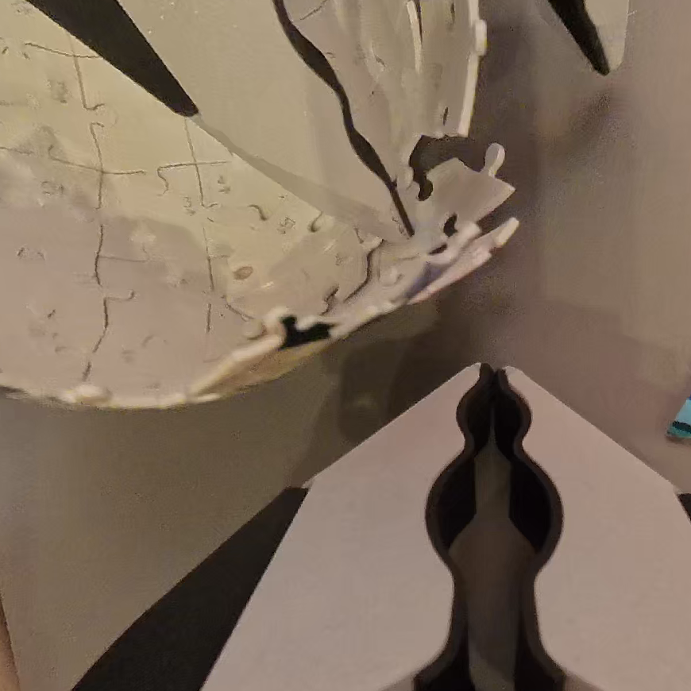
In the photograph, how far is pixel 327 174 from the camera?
14.2 cm

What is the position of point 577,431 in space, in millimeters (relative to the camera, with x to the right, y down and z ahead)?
(39, 15, 102)

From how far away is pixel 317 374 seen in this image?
18.2 centimetres

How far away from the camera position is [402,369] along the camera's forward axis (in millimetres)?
168

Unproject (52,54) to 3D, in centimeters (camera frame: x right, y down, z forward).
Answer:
(-6.3, -6.5, 17.9)

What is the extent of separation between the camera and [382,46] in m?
0.163

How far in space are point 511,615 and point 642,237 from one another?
0.092 metres

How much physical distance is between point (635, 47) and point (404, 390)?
0.103 m

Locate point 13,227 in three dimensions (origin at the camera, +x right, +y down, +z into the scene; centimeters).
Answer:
(-6.9, -2.3, 16.5)

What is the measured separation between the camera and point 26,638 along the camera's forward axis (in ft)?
0.700

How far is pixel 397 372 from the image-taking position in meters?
0.168

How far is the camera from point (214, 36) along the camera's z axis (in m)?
0.124

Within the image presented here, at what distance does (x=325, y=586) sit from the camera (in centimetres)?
7.8

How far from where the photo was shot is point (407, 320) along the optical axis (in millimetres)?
171
